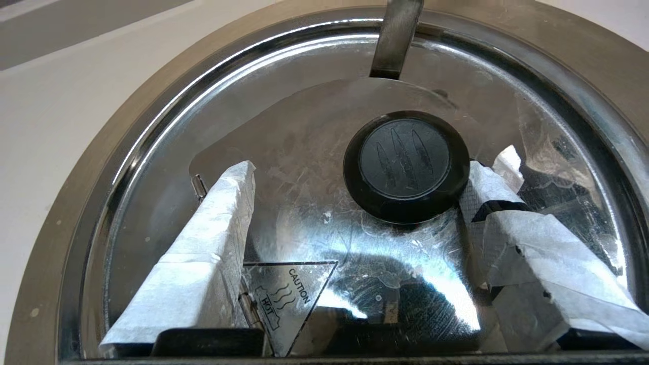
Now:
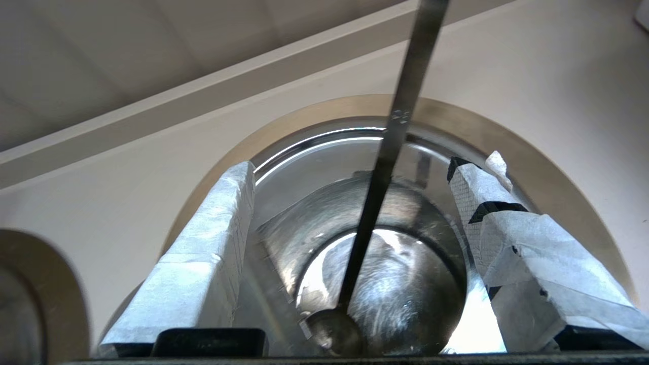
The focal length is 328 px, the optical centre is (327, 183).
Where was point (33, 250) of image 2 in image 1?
out of view
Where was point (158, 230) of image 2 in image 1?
[57, 170]
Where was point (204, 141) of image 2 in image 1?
[135, 55]
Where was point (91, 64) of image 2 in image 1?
out of view
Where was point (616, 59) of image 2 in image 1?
out of view
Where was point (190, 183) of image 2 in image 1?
[109, 108]
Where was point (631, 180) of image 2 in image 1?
out of view
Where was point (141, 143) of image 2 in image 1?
[53, 60]
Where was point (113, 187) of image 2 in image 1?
[8, 116]
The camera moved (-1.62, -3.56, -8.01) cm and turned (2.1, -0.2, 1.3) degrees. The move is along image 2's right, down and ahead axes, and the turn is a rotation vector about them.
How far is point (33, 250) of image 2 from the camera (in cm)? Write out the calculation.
Match in image 1: out of view, so can't triangulate
Depth by eye ≈ 28.6 cm
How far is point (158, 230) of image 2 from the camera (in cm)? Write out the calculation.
Match in image 1: (57, 170)
Lens distortion: small
Without the rotation = (57, 170) rotated by (-2.1, 0.2, -1.3) degrees = (59, 188)
Shift in x = 59 − 158 = -99 px
Pixels from centre = 59 − 327 = -268 px
Depth = (focal length × move right − pixels from centre × move ahead) ÷ shift = (328 × (-1.62) − (-268) × (-8.01)) ÷ (-99) = (-531.36 − 2146.68) ÷ (-99) = -2678.04 ÷ (-99) = 27.1 cm
